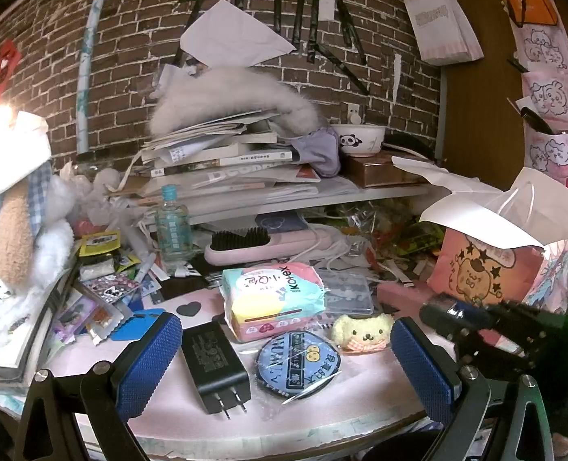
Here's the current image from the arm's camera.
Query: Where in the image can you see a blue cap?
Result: (169, 192)
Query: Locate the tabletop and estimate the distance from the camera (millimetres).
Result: (162, 411), 142 mm
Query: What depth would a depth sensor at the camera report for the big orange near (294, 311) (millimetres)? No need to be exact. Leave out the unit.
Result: not in frame
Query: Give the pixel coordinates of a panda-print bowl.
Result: (359, 139)
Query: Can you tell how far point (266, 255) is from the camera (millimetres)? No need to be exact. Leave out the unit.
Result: 353
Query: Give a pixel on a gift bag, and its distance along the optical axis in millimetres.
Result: (483, 273), 213 mm
